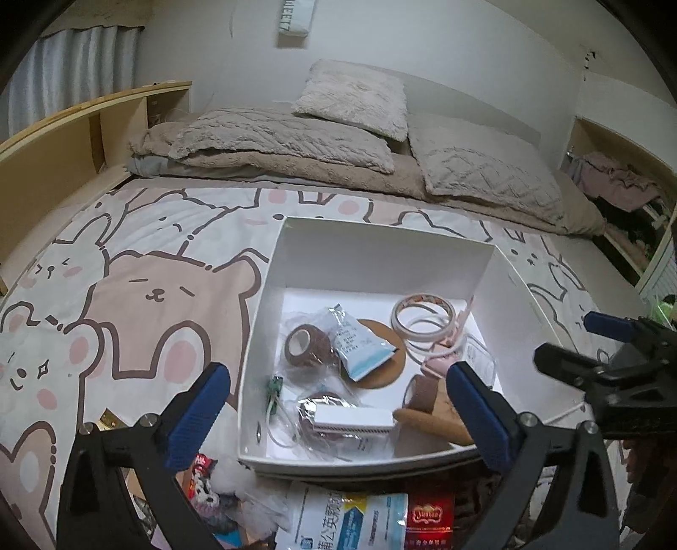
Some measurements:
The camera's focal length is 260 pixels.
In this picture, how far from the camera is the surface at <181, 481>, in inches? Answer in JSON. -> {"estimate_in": 5.8}
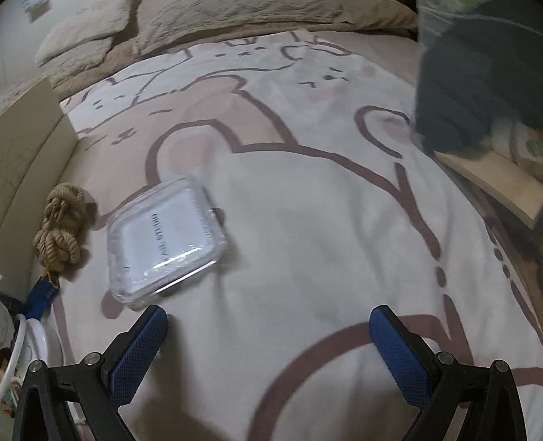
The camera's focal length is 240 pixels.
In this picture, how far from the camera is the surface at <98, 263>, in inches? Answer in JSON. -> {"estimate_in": 5.1}
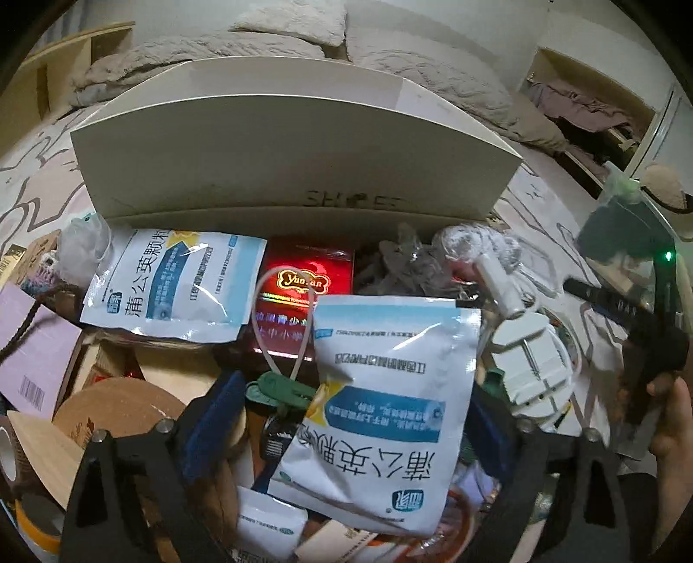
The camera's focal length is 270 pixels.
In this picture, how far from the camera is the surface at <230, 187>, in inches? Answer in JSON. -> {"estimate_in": 5.4}
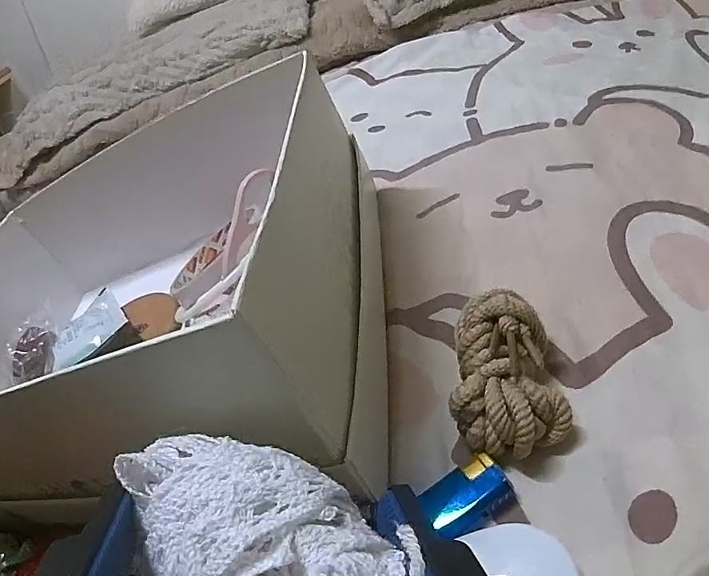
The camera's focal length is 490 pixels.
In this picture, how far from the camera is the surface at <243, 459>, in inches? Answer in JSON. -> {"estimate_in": 4.0}
